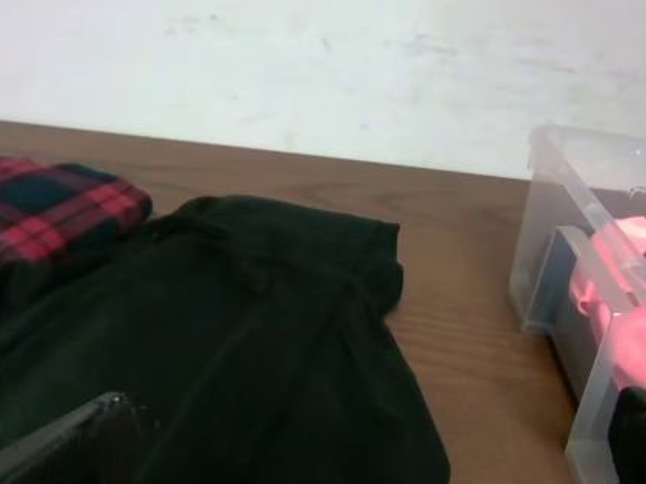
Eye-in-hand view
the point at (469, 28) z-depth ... 21 in
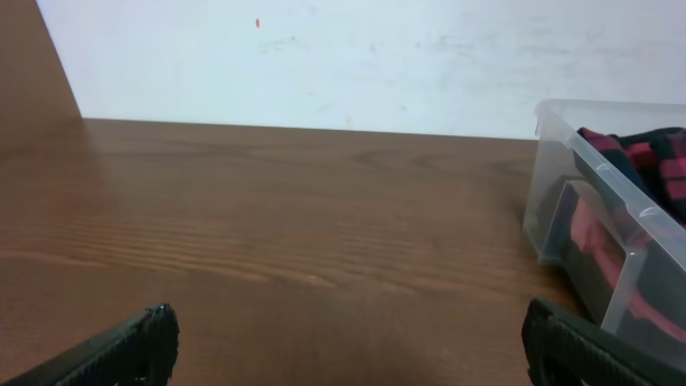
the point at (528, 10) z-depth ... 20 in
